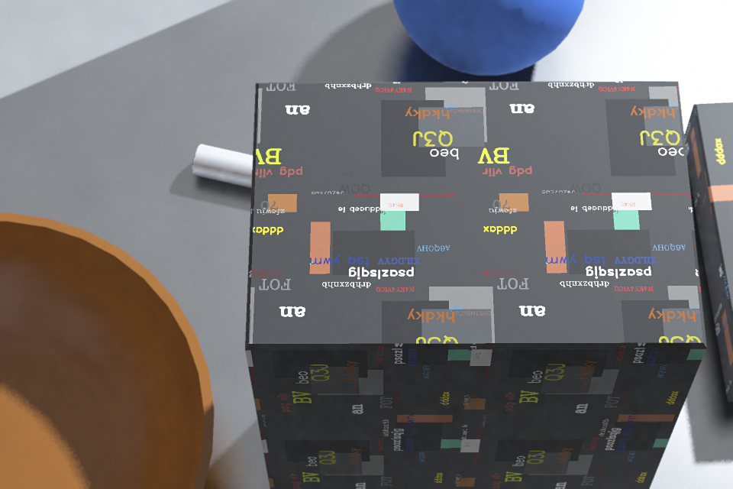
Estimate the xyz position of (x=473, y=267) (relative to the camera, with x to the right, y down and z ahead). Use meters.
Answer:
(0.023, 0.005, 0.349)

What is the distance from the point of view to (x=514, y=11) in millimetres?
528

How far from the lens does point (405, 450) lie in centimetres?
39.2

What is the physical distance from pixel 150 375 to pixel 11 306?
5.3 cm

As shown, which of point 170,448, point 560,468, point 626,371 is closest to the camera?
point 626,371

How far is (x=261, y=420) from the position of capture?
37.6 cm

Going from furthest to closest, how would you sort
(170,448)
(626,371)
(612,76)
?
(612,76) → (170,448) → (626,371)

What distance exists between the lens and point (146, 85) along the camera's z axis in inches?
22.74

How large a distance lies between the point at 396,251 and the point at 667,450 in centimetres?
19.2

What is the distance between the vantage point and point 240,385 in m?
0.52

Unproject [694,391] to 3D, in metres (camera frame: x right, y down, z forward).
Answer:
(0.103, 0.046, 0.521)

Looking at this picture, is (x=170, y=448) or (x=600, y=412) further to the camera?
(x=170, y=448)

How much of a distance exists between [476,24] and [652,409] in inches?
7.70

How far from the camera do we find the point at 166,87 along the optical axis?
577 millimetres

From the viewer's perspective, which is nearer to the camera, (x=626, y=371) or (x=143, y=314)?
(x=626, y=371)

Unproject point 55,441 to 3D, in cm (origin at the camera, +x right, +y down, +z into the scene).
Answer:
(-9.6, 6.1, 51.0)

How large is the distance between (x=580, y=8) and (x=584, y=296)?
0.22 m

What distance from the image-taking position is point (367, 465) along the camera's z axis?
15.79 inches

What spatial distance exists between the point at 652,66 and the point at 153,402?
212 millimetres

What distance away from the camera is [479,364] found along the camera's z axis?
34.9 centimetres

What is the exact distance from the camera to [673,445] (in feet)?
1.68

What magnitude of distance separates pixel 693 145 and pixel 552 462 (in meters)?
0.18
